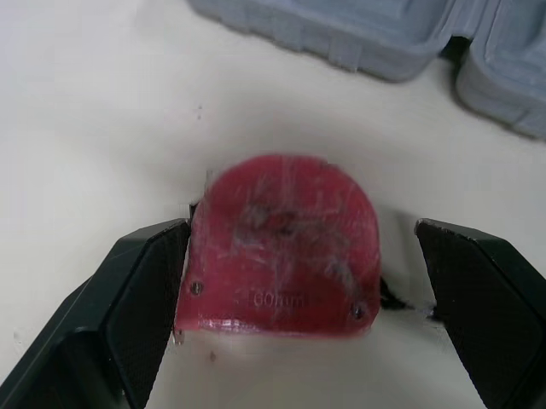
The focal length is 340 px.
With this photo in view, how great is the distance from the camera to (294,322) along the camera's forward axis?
86 millimetres

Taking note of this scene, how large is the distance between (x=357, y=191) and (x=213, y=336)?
0.06m

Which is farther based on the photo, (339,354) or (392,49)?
(392,49)

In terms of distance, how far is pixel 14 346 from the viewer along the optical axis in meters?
0.10

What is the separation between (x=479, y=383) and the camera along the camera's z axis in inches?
2.77

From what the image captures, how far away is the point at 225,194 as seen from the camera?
0.321 feet

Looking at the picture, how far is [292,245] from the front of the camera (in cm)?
9.3

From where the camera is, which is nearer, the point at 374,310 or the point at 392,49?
the point at 374,310

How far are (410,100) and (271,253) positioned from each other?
3.38 inches

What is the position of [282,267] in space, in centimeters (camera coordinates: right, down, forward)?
(0.2, 1.8, 9.1)

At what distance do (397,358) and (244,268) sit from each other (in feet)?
0.17

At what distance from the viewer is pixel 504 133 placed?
0.13 m

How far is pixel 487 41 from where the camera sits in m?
0.12

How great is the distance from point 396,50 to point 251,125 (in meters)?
0.06

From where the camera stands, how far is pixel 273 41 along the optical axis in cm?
13.9

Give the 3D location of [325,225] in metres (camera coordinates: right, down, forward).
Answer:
(0.015, 0.006, 0.096)

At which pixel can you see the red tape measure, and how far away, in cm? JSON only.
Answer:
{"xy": [285, 248], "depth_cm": 9.3}

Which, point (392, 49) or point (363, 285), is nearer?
point (363, 285)
